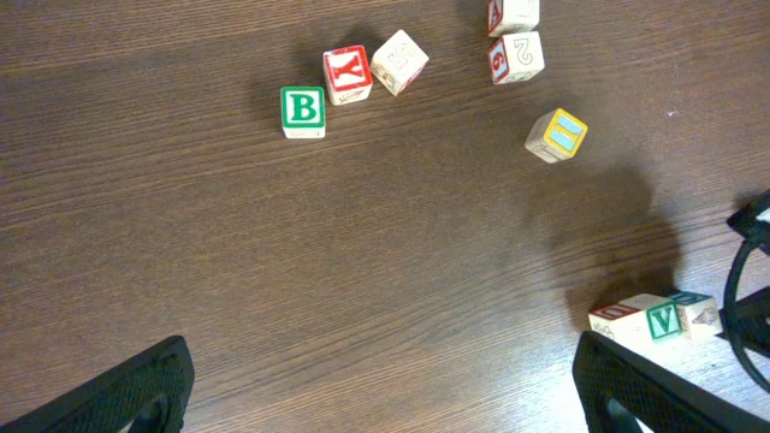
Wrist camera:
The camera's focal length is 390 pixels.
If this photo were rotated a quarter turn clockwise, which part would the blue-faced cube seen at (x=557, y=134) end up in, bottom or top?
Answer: bottom
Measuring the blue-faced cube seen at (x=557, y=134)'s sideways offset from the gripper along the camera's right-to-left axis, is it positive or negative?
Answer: negative
